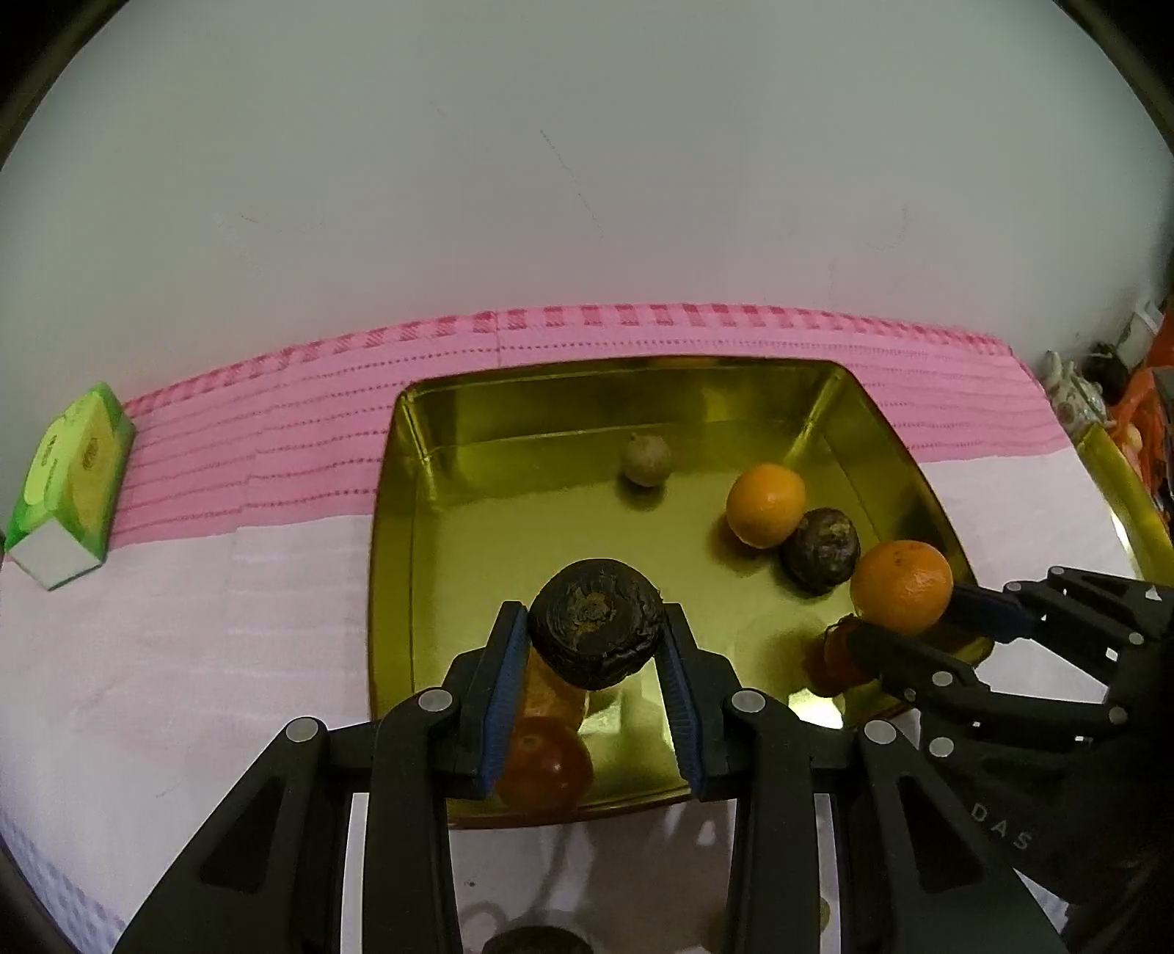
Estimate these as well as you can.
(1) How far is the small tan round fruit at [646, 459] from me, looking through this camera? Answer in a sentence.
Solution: Its depth is about 20.3 cm.
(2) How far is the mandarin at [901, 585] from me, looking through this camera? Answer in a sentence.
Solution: Its depth is about 12.3 cm.
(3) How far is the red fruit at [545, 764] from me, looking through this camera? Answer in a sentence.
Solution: Its depth is about 10.1 cm.
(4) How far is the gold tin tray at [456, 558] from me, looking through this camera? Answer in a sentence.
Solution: Its depth is about 19.3 cm.
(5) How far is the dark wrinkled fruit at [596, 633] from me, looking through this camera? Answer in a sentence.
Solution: Its depth is about 10.5 cm.
